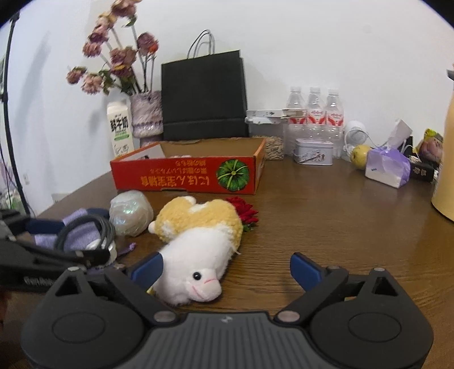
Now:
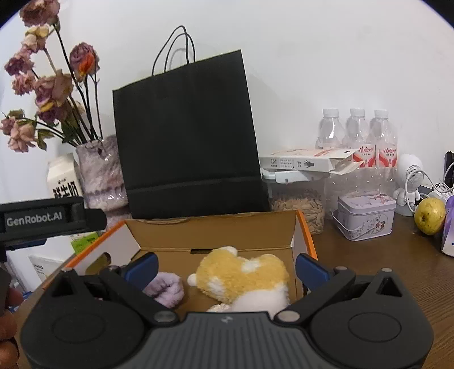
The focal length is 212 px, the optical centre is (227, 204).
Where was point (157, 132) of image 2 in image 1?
[188, 90]
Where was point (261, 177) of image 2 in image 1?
[245, 120]
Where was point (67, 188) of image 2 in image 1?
[120, 120]
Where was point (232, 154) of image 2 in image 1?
[229, 105]
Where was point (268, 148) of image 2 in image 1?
[254, 108]
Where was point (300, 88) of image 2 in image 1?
[278, 73]
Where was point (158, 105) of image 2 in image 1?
[190, 76]
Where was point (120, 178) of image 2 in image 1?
[160, 117]
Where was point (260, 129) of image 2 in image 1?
[250, 96]
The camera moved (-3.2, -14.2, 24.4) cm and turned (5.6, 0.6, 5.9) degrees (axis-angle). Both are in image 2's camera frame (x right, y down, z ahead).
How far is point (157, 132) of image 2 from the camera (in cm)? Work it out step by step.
In image 1: (188, 90)
Lens distortion: too large to triangulate
Estimated depth: about 32.8 cm
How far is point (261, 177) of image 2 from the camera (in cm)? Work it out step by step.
In image 1: (245, 120)
Lens distortion: too large to triangulate
Estimated depth: about 32.7 cm
